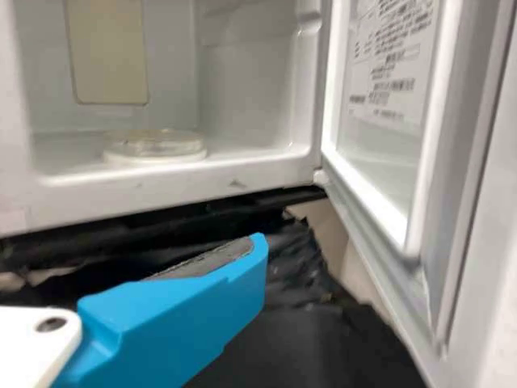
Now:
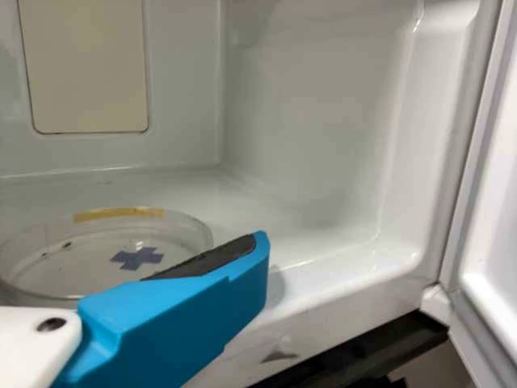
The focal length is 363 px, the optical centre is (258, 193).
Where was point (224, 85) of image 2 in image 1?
[198, 73]
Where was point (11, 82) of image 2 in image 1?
[64, 69]
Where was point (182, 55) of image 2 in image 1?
[170, 53]
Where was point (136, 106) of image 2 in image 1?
[141, 86]
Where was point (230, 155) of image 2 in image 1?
[204, 120]
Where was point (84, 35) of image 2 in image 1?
[109, 39]
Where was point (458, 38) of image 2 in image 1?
[315, 38]
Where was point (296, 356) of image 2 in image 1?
[246, 186]
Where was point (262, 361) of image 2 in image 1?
[230, 184]
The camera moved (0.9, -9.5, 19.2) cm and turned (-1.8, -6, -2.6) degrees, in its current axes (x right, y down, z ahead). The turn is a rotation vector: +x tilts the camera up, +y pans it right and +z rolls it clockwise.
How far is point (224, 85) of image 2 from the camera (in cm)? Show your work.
Match in image 1: (198, 73)
Lens distortion: small
Corrected for the turn = (198, 73) rotated by (1.8, 6, 2.6) degrees = (242, 60)
Shift in y = 60 - 85 = -25 px
Pixels from centre = 60 - 193 = -133 px
Depth = (focal length * move down - pixels from centre * move ahead) / shift = (363 * (-9.5) - (-133) * 19.2) / (-25) = (-3448.5 - (-2553.6)) / (-25) = -894.9 / (-25) = 35.8 cm
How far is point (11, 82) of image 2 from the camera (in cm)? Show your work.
Match in image 1: (64, 69)
Lens distortion: small
Corrected for the turn = (64, 69) rotated by (1.8, 6, 2.6) degrees = (114, 55)
Shift in x = 114 - 11 = 103 px
Pixels from centre = 114 - 258 = -144 px
Depth = (focal length * move right - pixels from centre * move ahead) / shift = (363 * 0.9 - (-144) * 19.2) / 103 = (326.7 - (-2764.8)) / 103 = 3091.5 / 103 = 30.0 cm
